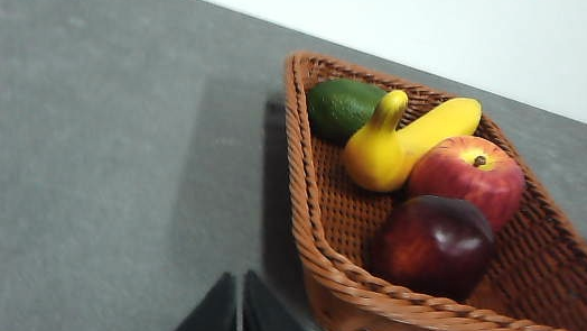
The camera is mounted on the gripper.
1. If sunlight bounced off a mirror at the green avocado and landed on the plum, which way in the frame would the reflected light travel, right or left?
Right.
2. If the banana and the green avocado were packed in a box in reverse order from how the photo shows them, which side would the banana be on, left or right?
Left.
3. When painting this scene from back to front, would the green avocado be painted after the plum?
No.
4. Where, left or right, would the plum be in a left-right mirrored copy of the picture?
Left.
